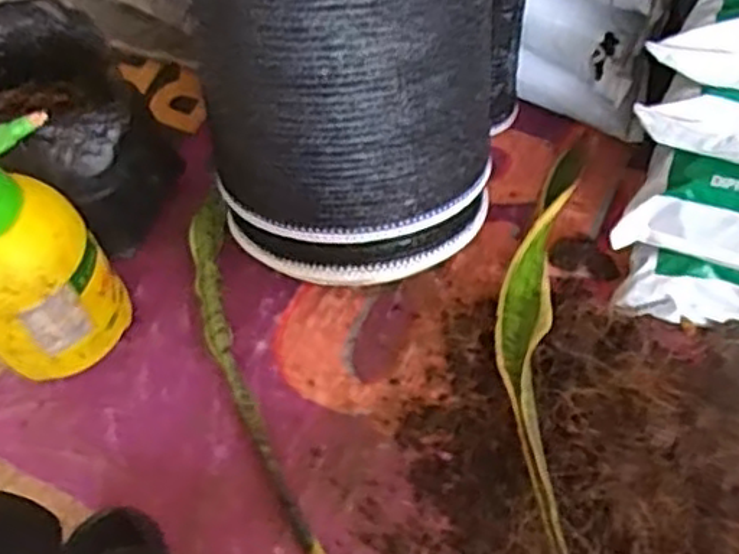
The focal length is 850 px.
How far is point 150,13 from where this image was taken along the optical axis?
37.23 inches

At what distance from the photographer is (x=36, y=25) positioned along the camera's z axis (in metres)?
0.83

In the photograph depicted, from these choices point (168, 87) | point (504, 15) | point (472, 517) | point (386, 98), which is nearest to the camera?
point (386, 98)

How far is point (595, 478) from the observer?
2.307 ft

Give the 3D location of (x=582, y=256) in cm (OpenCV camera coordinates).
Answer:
(21.6, -2.1, 85.7)

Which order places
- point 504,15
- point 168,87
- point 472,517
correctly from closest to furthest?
1. point 472,517
2. point 504,15
3. point 168,87

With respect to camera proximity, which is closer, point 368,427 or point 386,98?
point 386,98

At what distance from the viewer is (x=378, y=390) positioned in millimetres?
799

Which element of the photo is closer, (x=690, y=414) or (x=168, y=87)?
(x=690, y=414)

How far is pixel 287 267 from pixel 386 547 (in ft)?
0.86

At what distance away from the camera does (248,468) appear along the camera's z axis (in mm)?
766

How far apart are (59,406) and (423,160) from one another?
0.41 m

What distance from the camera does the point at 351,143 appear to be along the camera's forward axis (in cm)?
68.4

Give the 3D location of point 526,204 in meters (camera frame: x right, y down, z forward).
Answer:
(0.167, -0.078, 0.905)

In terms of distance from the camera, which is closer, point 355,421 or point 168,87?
point 355,421

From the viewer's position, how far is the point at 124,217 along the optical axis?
851mm

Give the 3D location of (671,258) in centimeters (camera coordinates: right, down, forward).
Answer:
(28.3, -1.7, 79.0)

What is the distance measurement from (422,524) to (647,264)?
0.32 m

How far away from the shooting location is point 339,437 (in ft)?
2.57

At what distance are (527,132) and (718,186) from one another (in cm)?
26.4

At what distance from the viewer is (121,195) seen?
840 mm

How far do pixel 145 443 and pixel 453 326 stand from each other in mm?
309

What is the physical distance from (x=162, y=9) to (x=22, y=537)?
633 mm
